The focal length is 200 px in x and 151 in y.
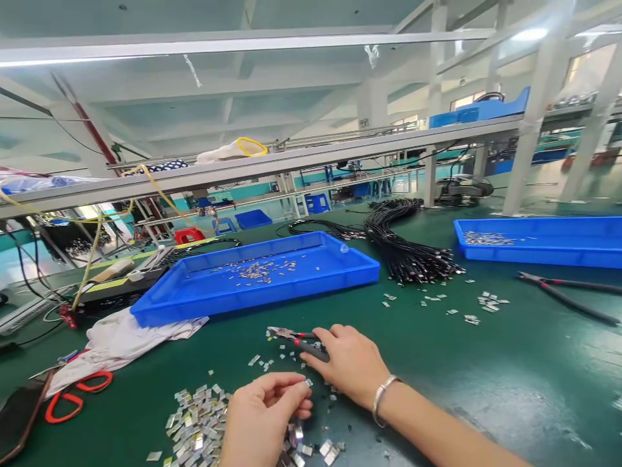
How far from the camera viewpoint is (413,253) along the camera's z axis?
0.552 metres

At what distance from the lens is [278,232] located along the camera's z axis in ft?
3.550

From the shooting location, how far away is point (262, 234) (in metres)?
1.083

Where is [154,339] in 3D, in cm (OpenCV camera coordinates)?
(-31.8, 28.5, 37.3)

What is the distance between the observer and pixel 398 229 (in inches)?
43.49

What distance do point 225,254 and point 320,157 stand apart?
0.543 meters

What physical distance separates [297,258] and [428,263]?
371mm

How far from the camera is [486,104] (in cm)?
77.2

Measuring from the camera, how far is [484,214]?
0.951 meters

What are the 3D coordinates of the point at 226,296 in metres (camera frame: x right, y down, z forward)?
(-0.181, 0.179, 0.415)

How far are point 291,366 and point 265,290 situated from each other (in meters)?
0.173

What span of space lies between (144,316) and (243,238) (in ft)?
2.372

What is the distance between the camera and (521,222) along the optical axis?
71.4 cm

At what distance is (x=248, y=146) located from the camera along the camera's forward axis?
43.5 centimetres

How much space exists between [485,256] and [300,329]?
51.0cm

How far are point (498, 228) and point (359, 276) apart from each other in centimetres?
54.7

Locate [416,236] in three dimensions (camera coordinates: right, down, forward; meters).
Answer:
(0.472, 0.019, 1.016)

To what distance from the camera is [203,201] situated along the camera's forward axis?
20.25 inches
